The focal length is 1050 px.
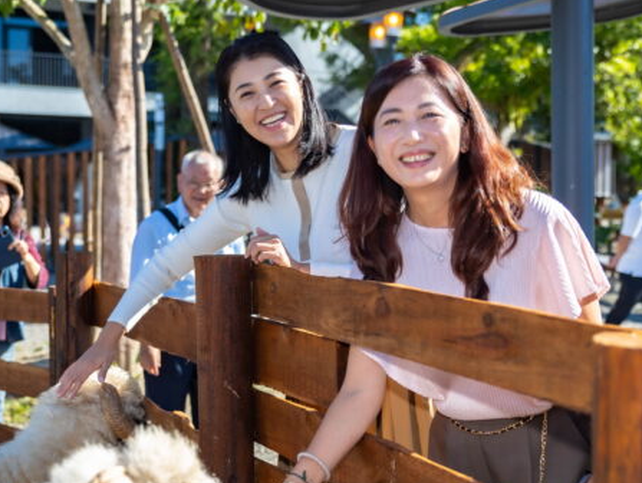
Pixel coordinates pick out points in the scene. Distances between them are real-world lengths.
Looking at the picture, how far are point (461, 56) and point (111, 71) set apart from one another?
1015 cm

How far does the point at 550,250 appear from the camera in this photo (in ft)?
7.60

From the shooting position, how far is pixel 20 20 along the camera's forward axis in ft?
115

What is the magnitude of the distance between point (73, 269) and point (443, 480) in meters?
2.53

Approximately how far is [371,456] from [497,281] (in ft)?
1.71

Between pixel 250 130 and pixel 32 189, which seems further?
pixel 32 189

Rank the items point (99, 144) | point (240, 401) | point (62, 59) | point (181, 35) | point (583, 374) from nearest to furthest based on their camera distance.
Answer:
point (583, 374), point (240, 401), point (99, 144), point (181, 35), point (62, 59)

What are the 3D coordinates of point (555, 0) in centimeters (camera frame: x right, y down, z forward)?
(104, -107, 474)

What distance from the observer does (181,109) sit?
3086 cm

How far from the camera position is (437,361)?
2071mm

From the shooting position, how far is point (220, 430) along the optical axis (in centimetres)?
300

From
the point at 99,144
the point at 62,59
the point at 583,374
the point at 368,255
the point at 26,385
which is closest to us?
the point at 583,374

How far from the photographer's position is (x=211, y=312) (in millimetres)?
2975

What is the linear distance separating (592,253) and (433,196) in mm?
390

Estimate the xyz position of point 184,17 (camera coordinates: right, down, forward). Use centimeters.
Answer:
(-127, -208, 979)

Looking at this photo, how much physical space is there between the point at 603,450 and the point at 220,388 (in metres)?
1.61

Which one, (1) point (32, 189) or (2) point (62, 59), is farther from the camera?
(2) point (62, 59)

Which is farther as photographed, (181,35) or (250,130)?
(181,35)

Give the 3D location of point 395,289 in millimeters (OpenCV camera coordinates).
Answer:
(158, 102, 2214)

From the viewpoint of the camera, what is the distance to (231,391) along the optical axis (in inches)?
118

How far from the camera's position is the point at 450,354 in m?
2.02

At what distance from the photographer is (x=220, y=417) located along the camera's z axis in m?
3.00

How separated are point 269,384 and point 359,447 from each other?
0.54 meters
